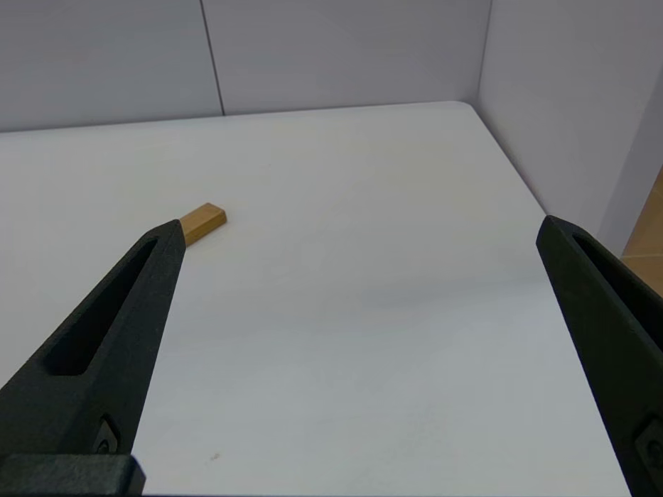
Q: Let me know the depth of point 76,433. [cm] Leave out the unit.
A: 6.7
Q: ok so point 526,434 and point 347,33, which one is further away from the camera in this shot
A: point 347,33
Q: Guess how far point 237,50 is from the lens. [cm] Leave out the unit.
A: 61.8
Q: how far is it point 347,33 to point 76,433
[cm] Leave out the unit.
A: 63.2
